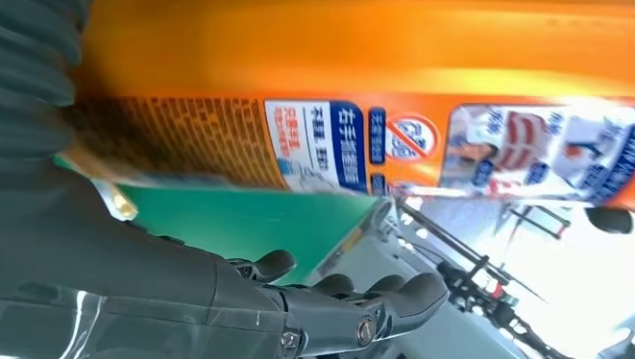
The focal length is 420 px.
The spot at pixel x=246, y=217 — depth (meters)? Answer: 0.539 meters
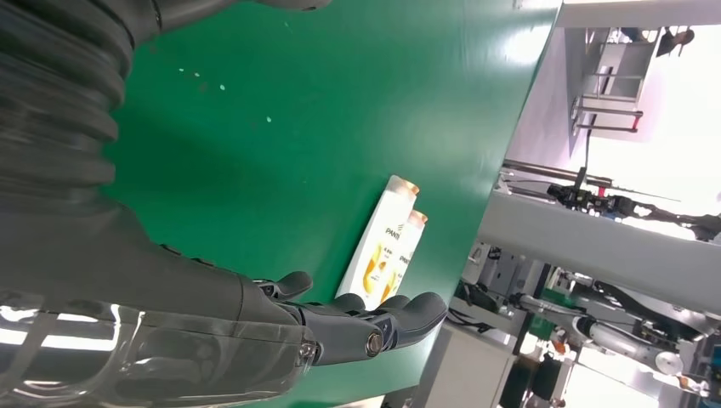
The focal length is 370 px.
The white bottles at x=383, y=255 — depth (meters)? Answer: 0.452 meters
